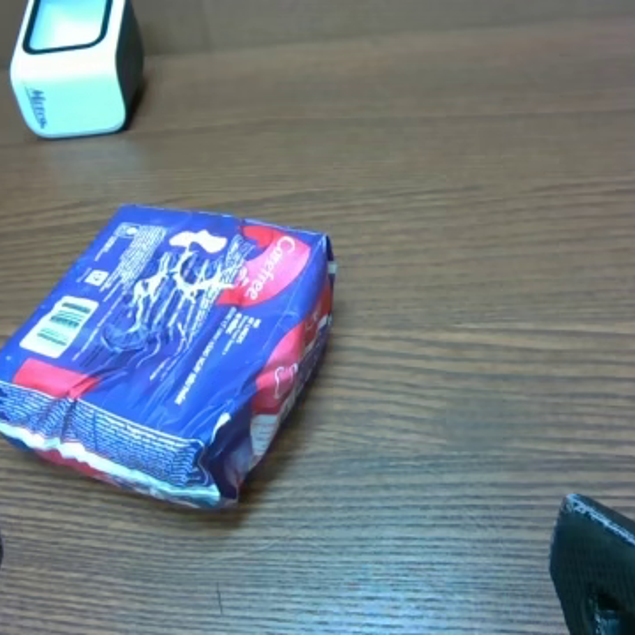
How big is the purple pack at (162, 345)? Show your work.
Actual size ~ 13.2 cm
Edge pixels: (85, 473), (238, 219)
Apparent size = sqrt((238 - 85)**2 + (473 - 219)**2) = 297 px
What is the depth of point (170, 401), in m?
0.209
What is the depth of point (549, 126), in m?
0.401
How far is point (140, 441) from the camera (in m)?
0.206
